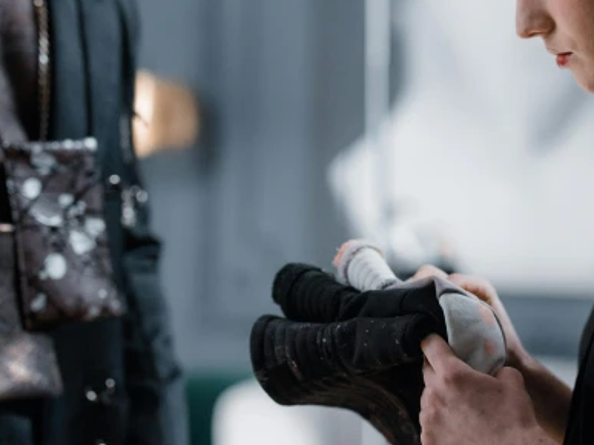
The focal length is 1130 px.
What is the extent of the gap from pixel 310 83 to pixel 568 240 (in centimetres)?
96

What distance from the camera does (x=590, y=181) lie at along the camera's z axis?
3.13 metres

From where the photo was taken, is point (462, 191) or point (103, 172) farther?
point (462, 191)

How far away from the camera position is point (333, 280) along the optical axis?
966 mm

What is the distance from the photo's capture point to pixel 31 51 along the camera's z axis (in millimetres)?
1513

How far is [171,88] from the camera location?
3.54 meters

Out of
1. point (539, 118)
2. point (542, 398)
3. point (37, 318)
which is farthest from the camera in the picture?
point (539, 118)

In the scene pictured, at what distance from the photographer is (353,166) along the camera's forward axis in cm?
353

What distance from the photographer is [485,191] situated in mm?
3297

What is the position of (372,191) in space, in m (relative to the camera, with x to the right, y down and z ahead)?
(0.23, -0.10, 3.50)

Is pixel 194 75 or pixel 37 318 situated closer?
pixel 37 318

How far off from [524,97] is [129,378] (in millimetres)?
1956

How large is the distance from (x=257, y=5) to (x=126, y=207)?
6.89 feet

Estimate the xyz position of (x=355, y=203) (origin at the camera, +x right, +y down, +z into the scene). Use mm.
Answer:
(184, -61, 3550)

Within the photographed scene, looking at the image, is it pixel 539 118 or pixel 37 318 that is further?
pixel 539 118

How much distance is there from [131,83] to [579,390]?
98 cm

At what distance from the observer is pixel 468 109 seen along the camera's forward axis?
333 cm

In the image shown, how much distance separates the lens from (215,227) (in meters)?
3.59

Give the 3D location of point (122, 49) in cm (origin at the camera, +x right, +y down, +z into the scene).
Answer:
(-25, -25, 164)

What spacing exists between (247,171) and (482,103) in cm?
78

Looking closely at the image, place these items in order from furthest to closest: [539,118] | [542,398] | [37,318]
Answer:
[539,118] > [37,318] > [542,398]

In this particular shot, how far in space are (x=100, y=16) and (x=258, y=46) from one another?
2001 mm

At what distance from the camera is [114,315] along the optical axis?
148 cm
